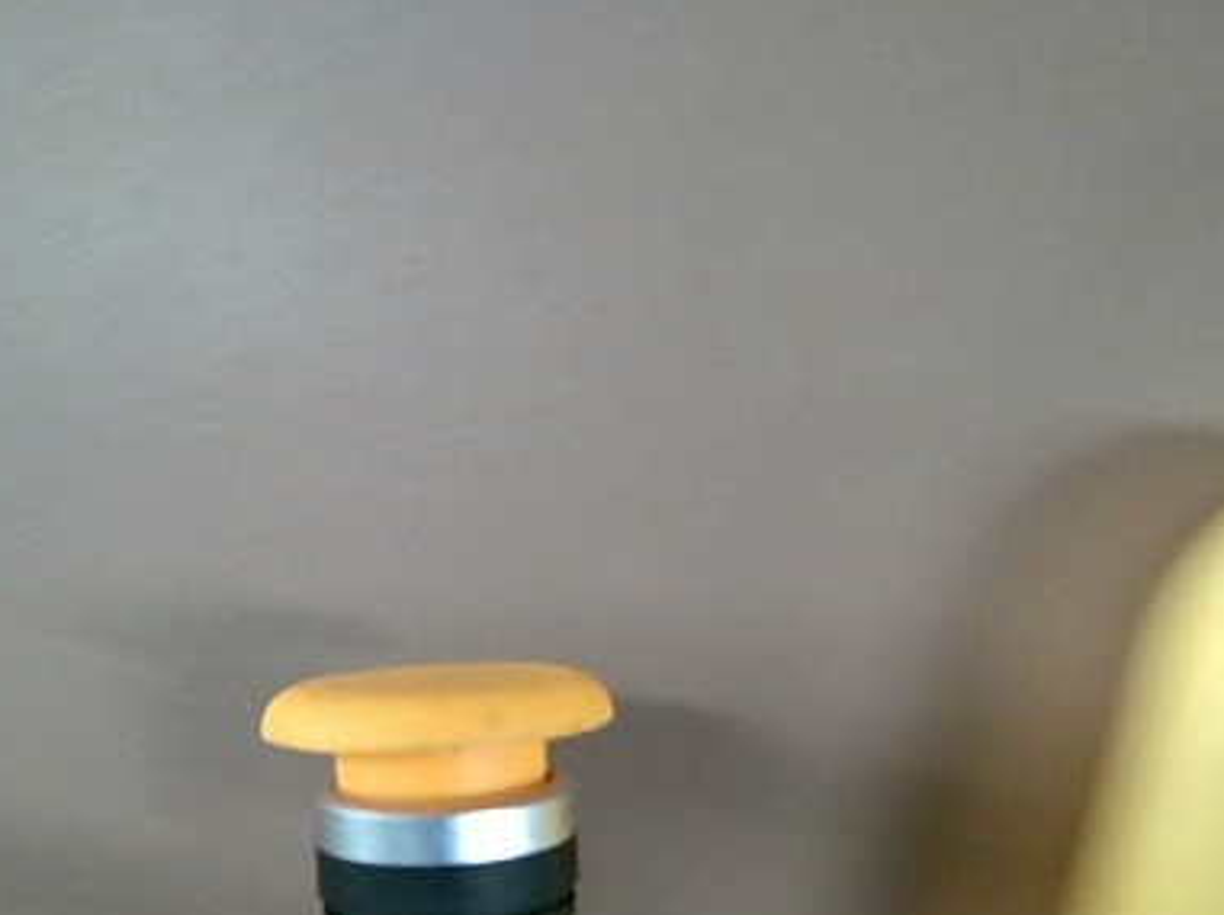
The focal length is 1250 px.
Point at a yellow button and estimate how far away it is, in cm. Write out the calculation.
Pixel: (441, 733)
Edges: (271, 743), (599, 728)
Span in pixels = √((599 - 271)² + (743 - 728)²) = 328 px
True span ≈ 3.7 cm
Depth = focal length × true span / span in pixels = 1250 × 3.7 / 328 = 14.1 cm
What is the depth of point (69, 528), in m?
0.191
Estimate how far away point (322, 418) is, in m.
0.189
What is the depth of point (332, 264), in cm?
18.7
